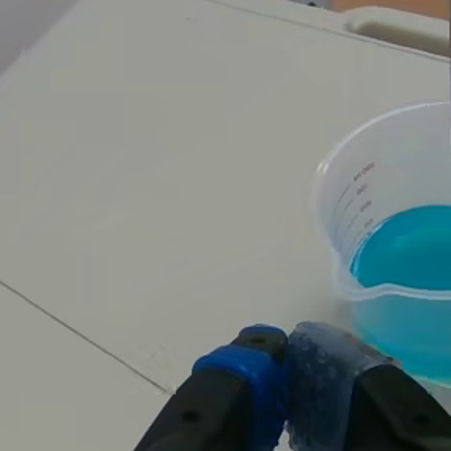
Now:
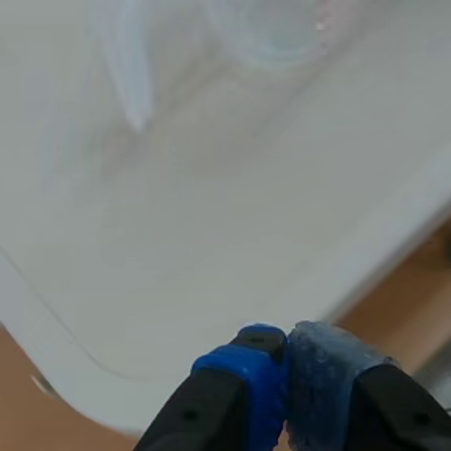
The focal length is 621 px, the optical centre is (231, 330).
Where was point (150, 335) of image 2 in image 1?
out of view
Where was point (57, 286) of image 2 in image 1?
out of view
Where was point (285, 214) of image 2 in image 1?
out of view
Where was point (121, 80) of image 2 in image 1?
out of view
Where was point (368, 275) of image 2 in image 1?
out of view
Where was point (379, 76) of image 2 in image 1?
out of view
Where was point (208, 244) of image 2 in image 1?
out of view
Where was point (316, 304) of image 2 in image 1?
out of view
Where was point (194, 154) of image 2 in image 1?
out of view
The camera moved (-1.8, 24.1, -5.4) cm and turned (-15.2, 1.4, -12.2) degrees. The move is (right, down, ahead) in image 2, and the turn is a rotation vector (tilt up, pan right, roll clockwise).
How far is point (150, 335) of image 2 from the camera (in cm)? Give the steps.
Match in image 1: out of view, so can't triangulate
Depth ≈ 27.5 cm
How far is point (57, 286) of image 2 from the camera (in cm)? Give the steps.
Match in image 1: out of view, so can't triangulate
Depth ≈ 28.5 cm
